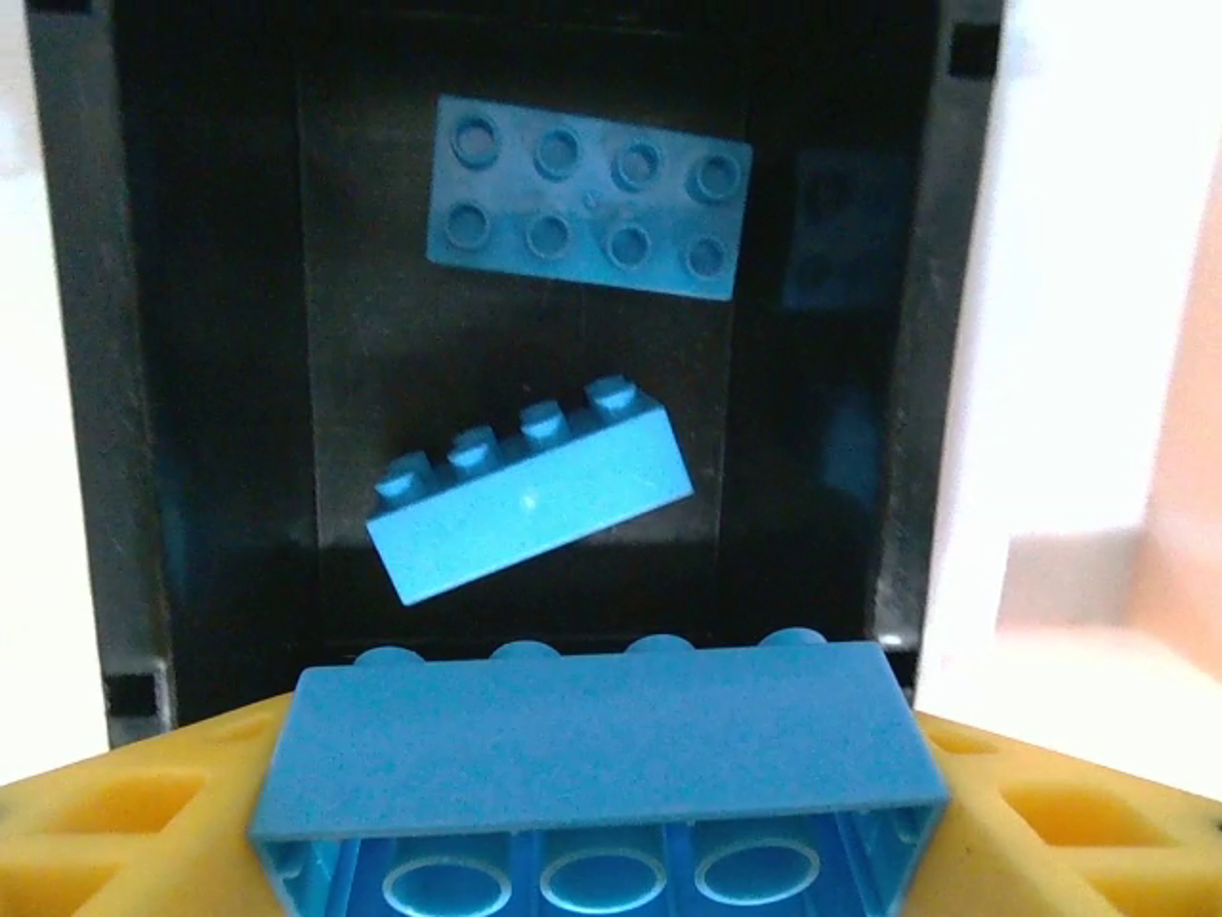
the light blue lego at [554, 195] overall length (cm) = 6.2
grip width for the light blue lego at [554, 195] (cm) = 3.1
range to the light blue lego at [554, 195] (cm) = 14.8
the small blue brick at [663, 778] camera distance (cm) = 6.9
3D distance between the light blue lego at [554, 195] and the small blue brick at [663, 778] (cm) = 11.4
